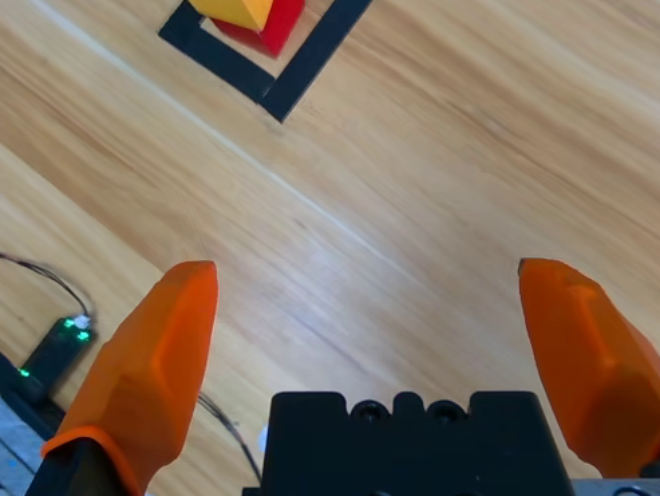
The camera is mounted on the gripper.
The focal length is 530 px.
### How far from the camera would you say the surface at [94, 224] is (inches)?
From the viewpoint of this photo, the surface at [94, 224] is 13.4 inches away.

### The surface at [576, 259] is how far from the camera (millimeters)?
The estimated depth of the surface at [576, 259] from the camera is 298 millimeters.

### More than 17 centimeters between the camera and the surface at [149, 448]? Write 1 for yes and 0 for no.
0

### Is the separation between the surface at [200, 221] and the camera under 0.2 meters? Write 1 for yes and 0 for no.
0

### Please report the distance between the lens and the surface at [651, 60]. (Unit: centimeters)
Along the camera's viewing axis, the surface at [651, 60] is 29.4 centimeters out.

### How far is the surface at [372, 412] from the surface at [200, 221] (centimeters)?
The real-world distance between the surface at [372, 412] and the surface at [200, 221] is approximately 26.6 centimeters.

